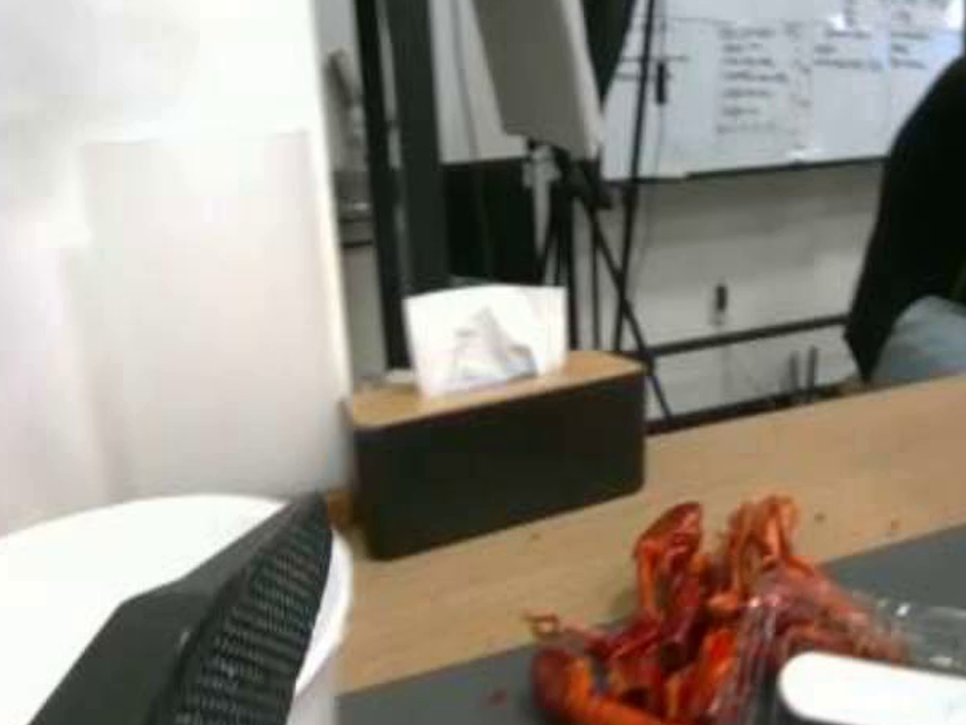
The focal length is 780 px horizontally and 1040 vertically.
When you look at this photo, can you tell me which of the two, the red wrapper or the tissue box, is positioned farther away from the camera that took it?
=> The farther one is the tissue box.
how long is the thing, the tissue box
=> About 8.9 in, I think.
